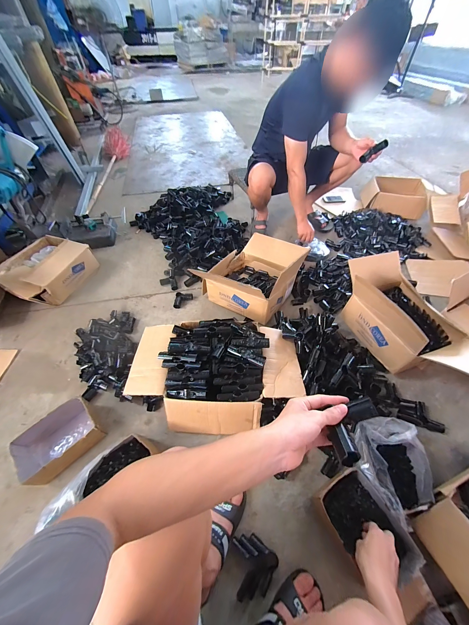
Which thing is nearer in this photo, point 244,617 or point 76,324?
point 244,617

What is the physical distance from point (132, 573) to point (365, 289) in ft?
3.02

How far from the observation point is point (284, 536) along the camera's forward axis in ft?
1.98

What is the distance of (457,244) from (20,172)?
251.7cm

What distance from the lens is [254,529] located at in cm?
61.3

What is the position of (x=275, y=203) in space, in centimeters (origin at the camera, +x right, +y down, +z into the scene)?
(34.9, -92.7, 191.9)

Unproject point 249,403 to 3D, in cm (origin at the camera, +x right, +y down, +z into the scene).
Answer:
(4.8, 28.2, 70.0)

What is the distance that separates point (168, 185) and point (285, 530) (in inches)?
88.81

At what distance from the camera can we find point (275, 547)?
588 mm

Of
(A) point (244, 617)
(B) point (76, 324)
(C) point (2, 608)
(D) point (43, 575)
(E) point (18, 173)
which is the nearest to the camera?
(C) point (2, 608)

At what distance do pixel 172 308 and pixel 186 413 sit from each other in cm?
52.5

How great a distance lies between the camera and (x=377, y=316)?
33.10 inches

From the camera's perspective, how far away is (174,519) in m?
0.27

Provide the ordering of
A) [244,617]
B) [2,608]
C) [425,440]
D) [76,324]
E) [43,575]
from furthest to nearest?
[76,324] → [425,440] → [244,617] → [43,575] → [2,608]

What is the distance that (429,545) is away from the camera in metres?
0.56

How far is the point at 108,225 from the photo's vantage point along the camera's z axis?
140.6 centimetres

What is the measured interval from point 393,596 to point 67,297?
147.1 cm

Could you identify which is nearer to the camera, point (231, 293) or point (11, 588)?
point (11, 588)

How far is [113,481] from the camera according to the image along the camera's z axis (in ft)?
0.93

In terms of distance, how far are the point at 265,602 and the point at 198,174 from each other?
2.51 meters

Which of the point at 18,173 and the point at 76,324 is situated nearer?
the point at 76,324

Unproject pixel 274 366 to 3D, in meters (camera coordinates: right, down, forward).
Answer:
(0.134, 0.182, 0.766)

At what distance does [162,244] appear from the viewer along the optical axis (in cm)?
139.9
